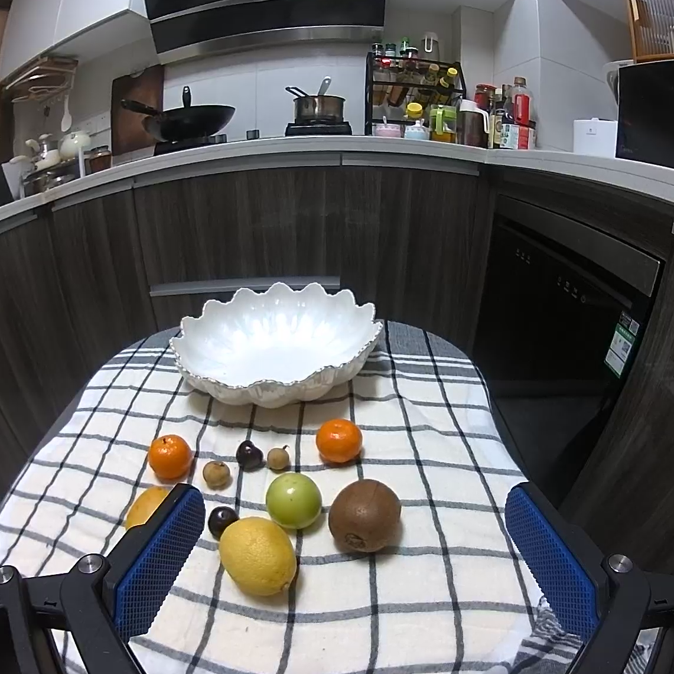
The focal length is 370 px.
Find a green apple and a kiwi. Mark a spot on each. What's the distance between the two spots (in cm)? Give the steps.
Green apple: pixel (295, 501), depth ≈ 28.1 cm
Kiwi: pixel (367, 509), depth ≈ 26.4 cm
Offset in the image plane ≈ 5.8 cm
Depth offset = 28.1 - 26.4 = 1.7 cm
Total distance = √(offset in the image plane² + depth offset²) = √(5.8² + 1.7²) = 6.0 cm
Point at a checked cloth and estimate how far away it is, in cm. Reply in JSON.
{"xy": [432, 637], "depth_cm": 21.3}
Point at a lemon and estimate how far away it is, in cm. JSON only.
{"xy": [255, 549], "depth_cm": 22.6}
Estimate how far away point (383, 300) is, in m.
1.026
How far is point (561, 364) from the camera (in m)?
0.585
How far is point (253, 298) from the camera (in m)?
0.581
